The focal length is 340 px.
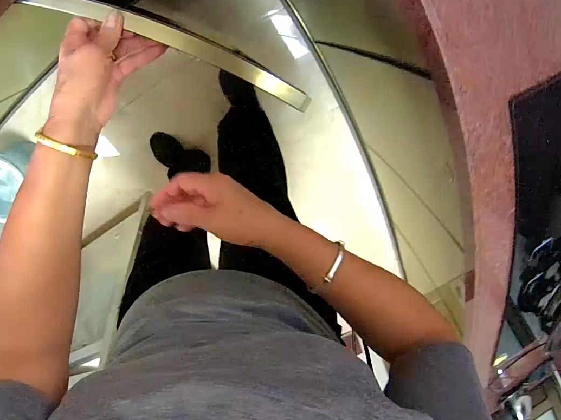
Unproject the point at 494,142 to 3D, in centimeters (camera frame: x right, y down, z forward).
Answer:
(26.5, -9.0, 34.2)

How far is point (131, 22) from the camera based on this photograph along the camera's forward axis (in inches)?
10.23

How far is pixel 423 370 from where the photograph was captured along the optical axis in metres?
0.291

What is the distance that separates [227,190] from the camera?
1.082 feet

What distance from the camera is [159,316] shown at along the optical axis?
32.8 centimetres

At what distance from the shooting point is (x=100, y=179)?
4.204 feet

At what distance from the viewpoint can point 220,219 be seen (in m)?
0.320

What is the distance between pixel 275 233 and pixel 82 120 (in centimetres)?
20.4

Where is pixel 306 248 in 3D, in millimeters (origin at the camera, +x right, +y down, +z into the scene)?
(26, 36, 324)

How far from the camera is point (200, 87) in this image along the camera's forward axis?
3.268 ft

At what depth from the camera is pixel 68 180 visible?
233 mm

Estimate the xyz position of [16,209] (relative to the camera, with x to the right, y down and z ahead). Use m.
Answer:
(-0.209, -0.008, 0.208)

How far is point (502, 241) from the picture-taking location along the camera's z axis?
0.434 metres
